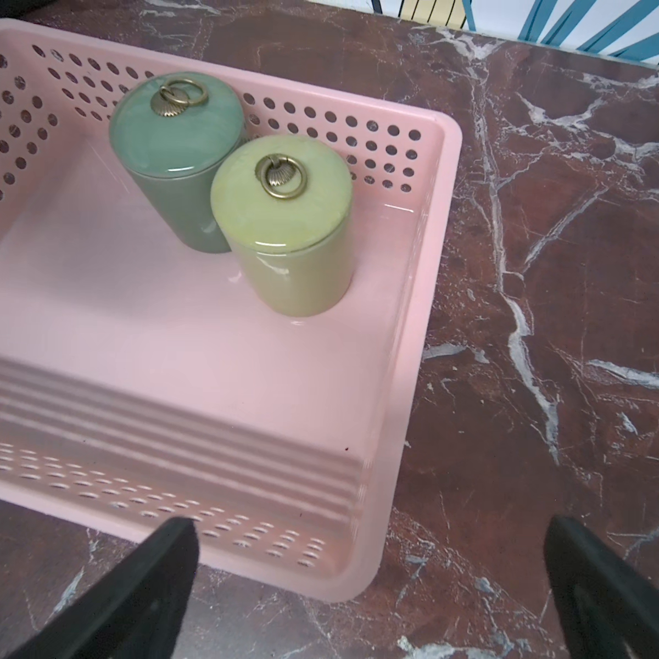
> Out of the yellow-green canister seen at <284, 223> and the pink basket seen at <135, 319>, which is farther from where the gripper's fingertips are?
pink basket
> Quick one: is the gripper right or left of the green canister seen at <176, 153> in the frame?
right
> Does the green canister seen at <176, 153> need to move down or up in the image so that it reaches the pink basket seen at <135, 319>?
down
